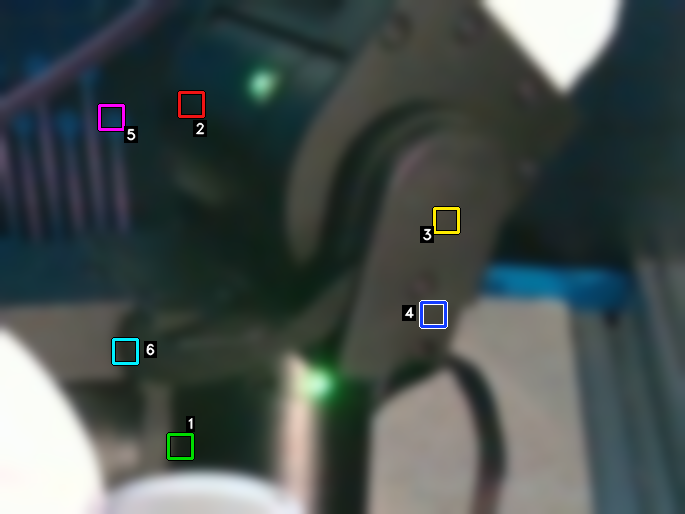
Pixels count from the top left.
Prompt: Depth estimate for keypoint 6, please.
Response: Roughly 20.9cm.

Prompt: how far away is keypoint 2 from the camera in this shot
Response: Roughly 24.1cm.

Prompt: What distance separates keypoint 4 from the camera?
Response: Roughly 21.8cm.

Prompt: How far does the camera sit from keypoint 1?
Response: Roughly 24.0cm.

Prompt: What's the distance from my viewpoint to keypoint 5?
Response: Roughly 74.5cm.

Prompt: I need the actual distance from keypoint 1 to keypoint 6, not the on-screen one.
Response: Roughly 4.1cm.

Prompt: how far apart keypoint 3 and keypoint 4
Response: Roughly 2.1cm.

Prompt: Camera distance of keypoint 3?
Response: Roughly 20.9cm.

